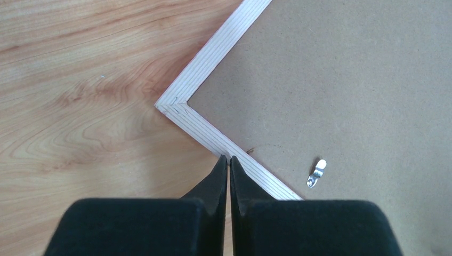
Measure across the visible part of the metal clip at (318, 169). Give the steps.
Physical span: about 2.4 cm
Edges: (308, 186), (324, 160)
Span in pixels = sqrt((324 - 308)^2 + (186 - 160)^2) = 31 px
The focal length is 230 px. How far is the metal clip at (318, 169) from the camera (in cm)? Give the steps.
Depth = focal length * physical span / span in pixels = 230 * 2.4 / 31 = 17.8 cm
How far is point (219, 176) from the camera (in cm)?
10.5
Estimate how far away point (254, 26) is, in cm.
16.7
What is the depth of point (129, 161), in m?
0.155
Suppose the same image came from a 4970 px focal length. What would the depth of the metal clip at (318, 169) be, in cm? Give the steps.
Depth = focal length * physical span / span in pixels = 4970 * 2.4 / 31 = 384.8 cm
